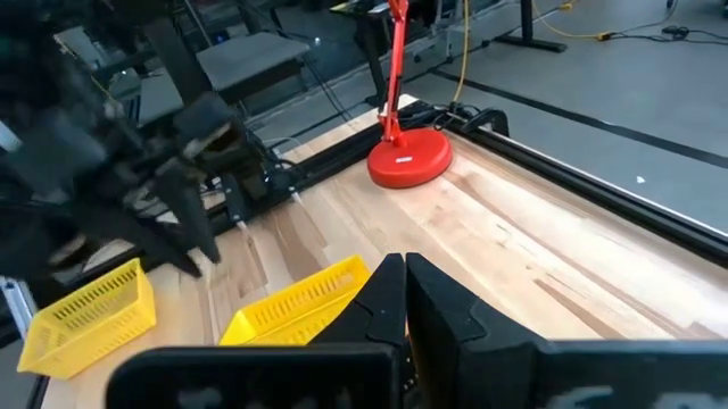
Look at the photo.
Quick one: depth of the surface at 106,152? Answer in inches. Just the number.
9.6
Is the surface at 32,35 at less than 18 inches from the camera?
yes
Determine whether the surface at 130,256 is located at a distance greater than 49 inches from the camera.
no
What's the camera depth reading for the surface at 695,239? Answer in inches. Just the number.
14.8
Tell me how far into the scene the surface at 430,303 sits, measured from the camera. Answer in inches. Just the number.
3.0
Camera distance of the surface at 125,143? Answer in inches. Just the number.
9.9
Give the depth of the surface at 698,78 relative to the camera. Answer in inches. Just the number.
84.3
